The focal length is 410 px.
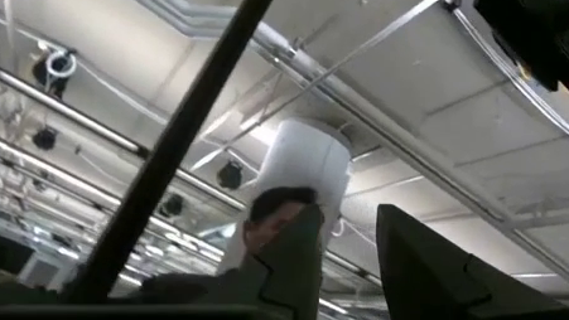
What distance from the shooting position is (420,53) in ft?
7.259

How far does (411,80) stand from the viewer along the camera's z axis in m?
2.407

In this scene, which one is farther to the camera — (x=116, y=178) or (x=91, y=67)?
(x=116, y=178)

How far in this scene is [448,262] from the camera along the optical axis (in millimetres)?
71

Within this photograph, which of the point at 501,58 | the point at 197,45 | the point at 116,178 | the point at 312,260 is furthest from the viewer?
the point at 116,178

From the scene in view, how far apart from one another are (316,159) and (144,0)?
5.092ft

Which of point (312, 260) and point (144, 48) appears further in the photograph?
point (144, 48)

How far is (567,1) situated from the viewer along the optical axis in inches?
23.51

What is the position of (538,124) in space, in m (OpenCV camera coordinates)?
(1.508, -0.213, 2.300)

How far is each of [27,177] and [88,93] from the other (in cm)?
250.3

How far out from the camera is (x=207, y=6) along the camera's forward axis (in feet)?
8.234

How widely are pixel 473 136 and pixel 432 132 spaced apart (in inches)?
10.83

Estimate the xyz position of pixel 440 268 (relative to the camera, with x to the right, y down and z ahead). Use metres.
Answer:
(0.027, 0.019, 0.070)

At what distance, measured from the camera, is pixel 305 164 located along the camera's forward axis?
300.7cm

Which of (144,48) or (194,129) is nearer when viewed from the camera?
(194,129)

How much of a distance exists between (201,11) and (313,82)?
2.645 feet

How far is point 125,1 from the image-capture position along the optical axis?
3001 mm

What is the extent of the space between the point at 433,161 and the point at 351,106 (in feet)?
2.312

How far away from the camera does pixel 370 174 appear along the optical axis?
3.506m

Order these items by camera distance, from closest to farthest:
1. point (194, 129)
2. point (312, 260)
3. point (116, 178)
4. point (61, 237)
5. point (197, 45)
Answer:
point (312, 260)
point (194, 129)
point (197, 45)
point (116, 178)
point (61, 237)

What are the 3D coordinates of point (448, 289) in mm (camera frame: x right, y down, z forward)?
(27, 21, 65)

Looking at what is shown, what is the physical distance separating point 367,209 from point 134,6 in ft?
8.843

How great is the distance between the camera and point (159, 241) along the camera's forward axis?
6.554 meters
